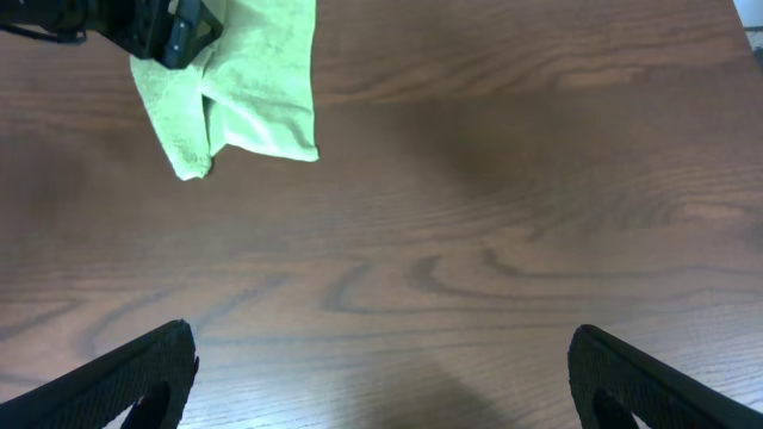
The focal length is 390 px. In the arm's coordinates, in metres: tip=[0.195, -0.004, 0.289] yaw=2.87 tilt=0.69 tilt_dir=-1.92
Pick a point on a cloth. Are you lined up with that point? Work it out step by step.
Cloth: at (234, 101)
Where the gripper would land if lowered vertically: (360, 324)
Error right in the picture ~ -0.139 m
Error up in the picture ~ 0.227 m
Picture right, in the arm's axes = (cos(yaw), sin(yaw)) = (cos(2.87), sin(2.87)) = (-0.963, 0.268)
Picture up, in the arm's axes = (-sin(yaw), cos(yaw)) = (-0.268, -0.963)
Move = error right * picture right + error up * picture up = -0.139 * (-0.963, 0.268) + 0.227 * (-0.268, -0.963) = (0.073, -0.256) m
Goal = tip + move = (0.195, -0.004) + (0.073, -0.256) = (0.268, -0.260) m
Distance to move = sqrt(0.073**2 + (-0.256)**2) = 0.266 m
Lined up (within 0.02 m)? 0.266 >= 0.02, so no
